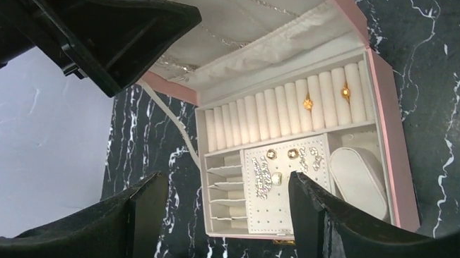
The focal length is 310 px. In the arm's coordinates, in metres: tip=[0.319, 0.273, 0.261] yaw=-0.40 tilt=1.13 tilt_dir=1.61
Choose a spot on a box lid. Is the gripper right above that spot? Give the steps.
Box lid: at (275, 11)
Going straight down, the gripper lands at: (352, 172)
Error right in the picture ≈ -0.034 m
Error up in the picture ≈ 0.135 m
Picture right, in the arm's axes = (cos(yaw), sin(yaw)) = (cos(-0.40), sin(-0.40)) = (0.921, -0.389)
Picture up, in the arm's axes = (-sin(yaw), cos(yaw)) = (0.389, 0.921)
Move = error right × picture right + error up × picture up = -0.034 × (0.921, -0.389) + 0.135 × (0.389, 0.921) = (0.021, 0.138) m
New position = tip + move = (0.319, 0.273) + (0.021, 0.138) = (0.340, 0.411) m
Length of the move = √(0.021² + 0.138²) = 0.140 m
Lined up (within 0.02 m)? 0.140 ≥ 0.02, so no
